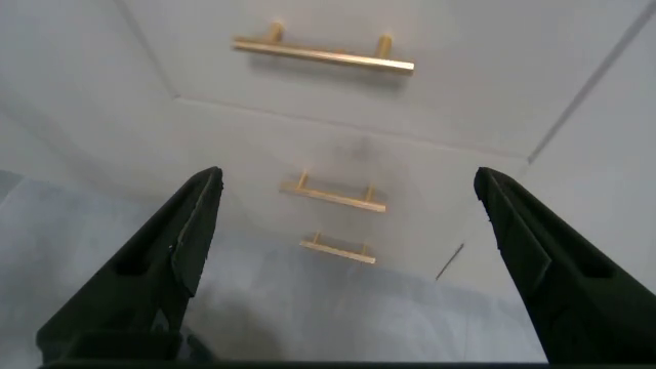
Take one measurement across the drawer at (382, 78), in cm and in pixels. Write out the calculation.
Actual size ≈ 40.6 cm
Opposite edges: (167, 78), (586, 78)
Size in the image = 586 − 167 = 419 px
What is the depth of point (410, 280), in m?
0.812
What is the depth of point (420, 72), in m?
0.286
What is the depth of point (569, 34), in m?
0.229
